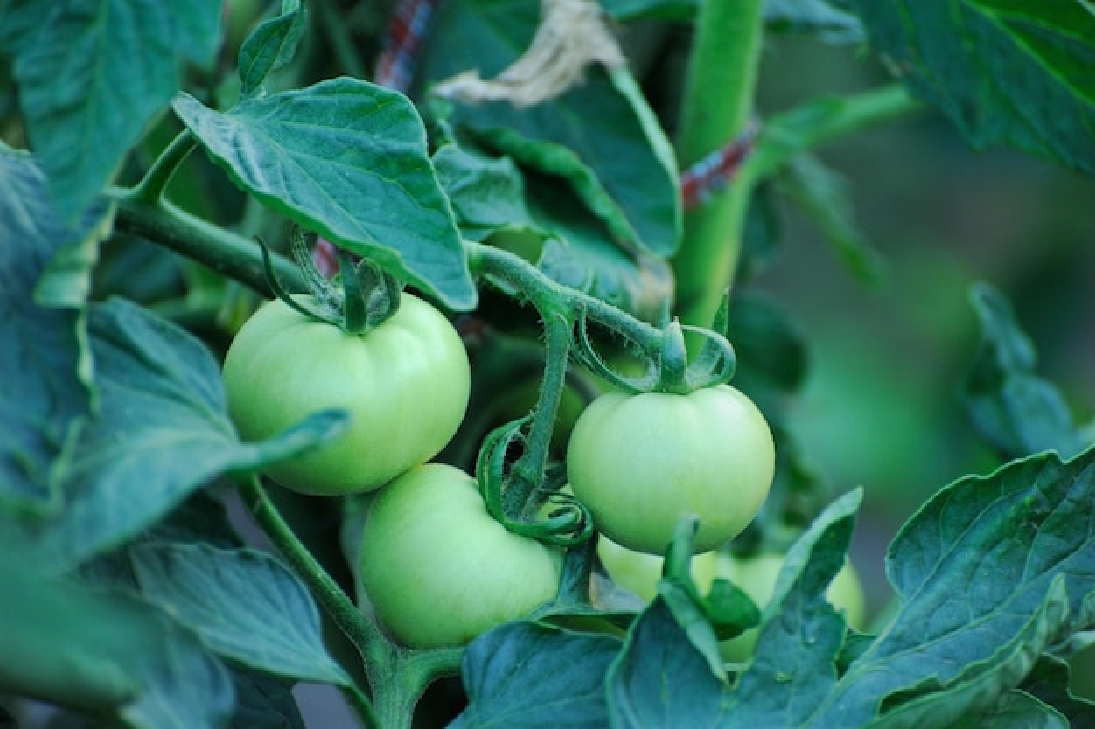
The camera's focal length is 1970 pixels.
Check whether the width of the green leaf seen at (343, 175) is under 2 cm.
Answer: No
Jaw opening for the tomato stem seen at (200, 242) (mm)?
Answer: Approximately 11 mm
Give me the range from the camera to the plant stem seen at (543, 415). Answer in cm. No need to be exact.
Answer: Approximately 48 cm
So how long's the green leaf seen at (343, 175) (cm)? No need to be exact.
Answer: Approximately 8 cm
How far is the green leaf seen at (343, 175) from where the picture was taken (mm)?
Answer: Approximately 456 mm
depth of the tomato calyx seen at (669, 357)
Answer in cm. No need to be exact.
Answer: Approximately 47 cm
